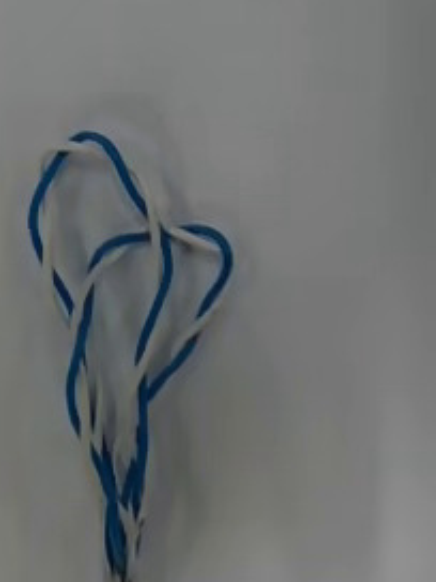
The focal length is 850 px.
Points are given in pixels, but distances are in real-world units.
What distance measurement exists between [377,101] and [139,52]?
28 millimetres

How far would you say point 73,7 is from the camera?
99 mm

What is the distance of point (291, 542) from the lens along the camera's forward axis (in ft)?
0.387

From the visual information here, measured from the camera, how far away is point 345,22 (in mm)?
99

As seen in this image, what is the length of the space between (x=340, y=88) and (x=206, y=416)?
0.045m

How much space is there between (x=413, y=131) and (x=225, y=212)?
24mm

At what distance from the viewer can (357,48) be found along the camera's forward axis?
0.328 ft

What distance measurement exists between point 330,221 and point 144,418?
36mm

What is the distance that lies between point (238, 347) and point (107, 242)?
21mm

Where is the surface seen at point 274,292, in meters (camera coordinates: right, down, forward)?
(0.007, 0.000, 0.108)

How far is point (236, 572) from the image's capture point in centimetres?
11.9

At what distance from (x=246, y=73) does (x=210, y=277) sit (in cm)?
2.5

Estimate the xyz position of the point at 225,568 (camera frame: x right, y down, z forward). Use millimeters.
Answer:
(1, 40, 119)

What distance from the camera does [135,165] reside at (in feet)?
0.341

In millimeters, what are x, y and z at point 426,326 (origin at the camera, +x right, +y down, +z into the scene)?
(27, 5, 109)

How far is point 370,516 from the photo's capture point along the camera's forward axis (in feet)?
0.382

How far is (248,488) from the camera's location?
4.55 inches

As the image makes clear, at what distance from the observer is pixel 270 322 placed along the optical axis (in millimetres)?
109
